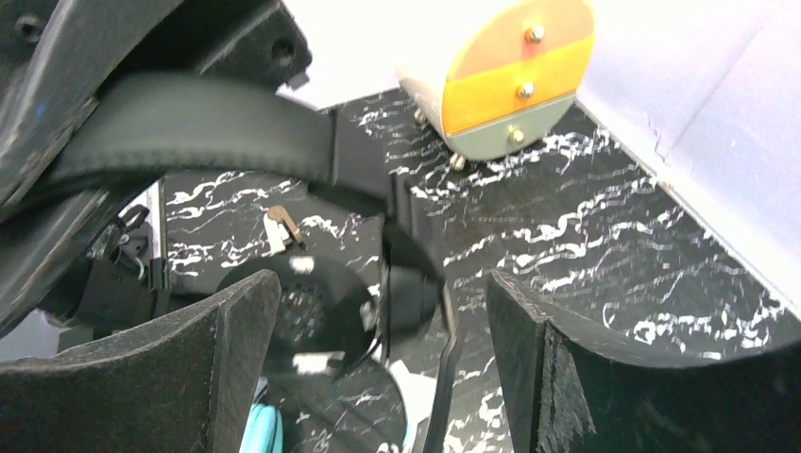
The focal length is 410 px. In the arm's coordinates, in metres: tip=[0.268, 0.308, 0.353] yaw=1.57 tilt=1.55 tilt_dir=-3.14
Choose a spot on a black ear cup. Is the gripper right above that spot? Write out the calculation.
Black ear cup: pixel (413, 299)
Where the gripper would land: (385, 316)
Error right in the picture ≈ 0.012 m
Error up in the picture ≈ 0.005 m
Picture right, in the arm's axes = (cos(yaw), sin(yaw)) = (cos(1.57), sin(1.57)) = (0.001, 1.000)
Picture up, in the arm's axes = (-sin(yaw), cos(yaw)) = (-1.000, 0.001)
Move = error right · picture right + error up · picture up = 0.012 · (0.001, 1.000) + 0.005 · (-1.000, 0.001) = (-0.005, 0.012) m
Goal = tip + move = (0.268, 0.308) + (-0.005, 0.012) = (0.263, 0.320) m
Length of the move = √((-0.005)² + 0.012²) = 0.013 m
Lined up (within 0.02 m)? 0.013 < 0.02, so yes
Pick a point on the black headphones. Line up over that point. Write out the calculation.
Black headphones: pixel (174, 122)
Where the gripper would land: (385, 316)
Error right in the picture ≈ -0.047 m
Error up in the picture ≈ 0.007 m
Picture right, in the arm's axes = (cos(yaw), sin(yaw)) = (cos(1.57), sin(1.57)) = (0.001, 1.000)
Picture up, in the arm's axes = (-sin(yaw), cos(yaw)) = (-1.000, 0.001)
Move = error right · picture right + error up · picture up = -0.047 · (0.001, 1.000) + 0.007 · (-1.000, 0.001) = (-0.007, -0.047) m
Goal = tip + move = (0.268, 0.308) + (-0.007, -0.047) = (0.261, 0.261) m
Length of the move = √((-0.007)² + (-0.047)²) = 0.048 m
Lined up to begin with (within 0.02 m)? 0.048 ≥ 0.02, so no
